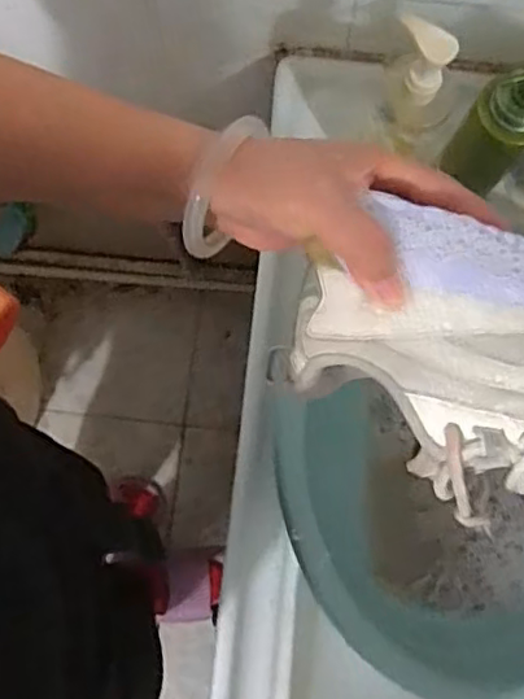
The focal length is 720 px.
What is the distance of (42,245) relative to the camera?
143.3 cm

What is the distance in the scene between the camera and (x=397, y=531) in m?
0.698

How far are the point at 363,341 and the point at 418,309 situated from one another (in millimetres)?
28

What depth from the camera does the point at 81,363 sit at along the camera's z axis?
143.9 centimetres

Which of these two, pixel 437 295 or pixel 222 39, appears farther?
pixel 222 39

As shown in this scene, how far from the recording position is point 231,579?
24.97 inches

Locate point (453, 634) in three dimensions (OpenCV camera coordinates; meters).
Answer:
(0.160, 0.232, 0.655)

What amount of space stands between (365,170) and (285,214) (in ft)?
0.137

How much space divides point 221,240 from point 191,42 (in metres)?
0.417

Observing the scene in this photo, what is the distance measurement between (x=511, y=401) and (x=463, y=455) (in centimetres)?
2.9

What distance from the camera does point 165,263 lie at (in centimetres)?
144.1

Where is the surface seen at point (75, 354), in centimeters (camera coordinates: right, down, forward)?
(-36.8, 0.2, 144.1)

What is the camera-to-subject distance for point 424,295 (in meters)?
0.313

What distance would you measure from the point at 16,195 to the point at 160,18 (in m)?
0.390

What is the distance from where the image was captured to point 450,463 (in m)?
0.307

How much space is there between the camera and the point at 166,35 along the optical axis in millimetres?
696

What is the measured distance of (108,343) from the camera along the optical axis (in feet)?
4.752

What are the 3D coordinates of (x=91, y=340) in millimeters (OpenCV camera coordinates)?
(-339, -26, 1445)

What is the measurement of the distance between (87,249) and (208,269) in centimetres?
24.5
